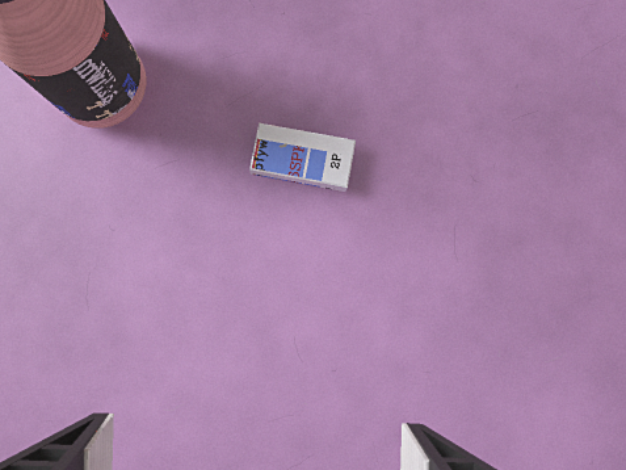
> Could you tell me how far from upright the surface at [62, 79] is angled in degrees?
roughly 0 degrees
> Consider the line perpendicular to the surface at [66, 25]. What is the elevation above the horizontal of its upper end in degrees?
roughly 25 degrees
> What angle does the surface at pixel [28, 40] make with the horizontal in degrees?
roughly 65 degrees
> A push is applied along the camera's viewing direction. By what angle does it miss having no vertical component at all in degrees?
roughly 84 degrees
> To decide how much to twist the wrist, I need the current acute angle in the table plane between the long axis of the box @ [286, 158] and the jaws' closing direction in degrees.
roughly 9 degrees
